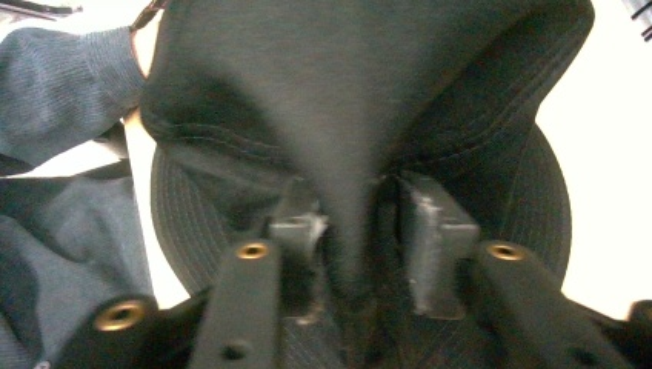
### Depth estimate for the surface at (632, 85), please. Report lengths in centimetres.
Somewhere near 37.0 cm.

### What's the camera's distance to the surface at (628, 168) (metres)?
Looks like 0.353 m.

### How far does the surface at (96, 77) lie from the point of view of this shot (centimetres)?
Roughly 32.2 cm.

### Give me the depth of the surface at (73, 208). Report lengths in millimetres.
406 mm or so.

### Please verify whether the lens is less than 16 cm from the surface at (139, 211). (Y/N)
N

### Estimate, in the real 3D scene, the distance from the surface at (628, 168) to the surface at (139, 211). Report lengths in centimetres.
roughly 54.9 cm

